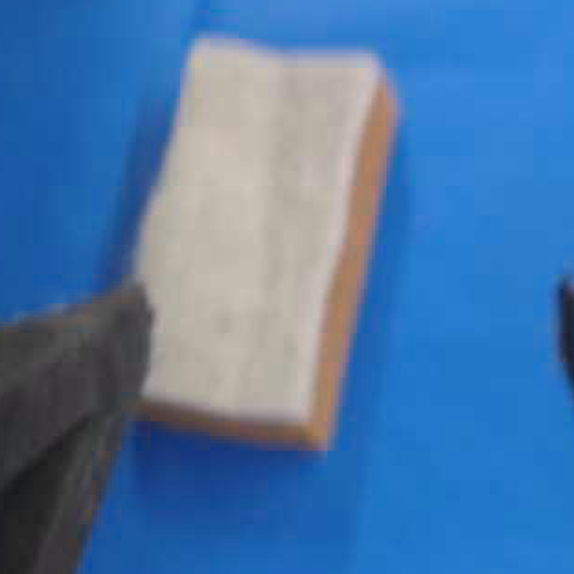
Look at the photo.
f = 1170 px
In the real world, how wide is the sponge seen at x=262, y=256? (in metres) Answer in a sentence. The sponge seen at x=262, y=256 is approximately 0.059 metres in width.
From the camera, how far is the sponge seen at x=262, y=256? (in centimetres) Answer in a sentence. From where the picture was taken, the sponge seen at x=262, y=256 is about 28.7 centimetres away.
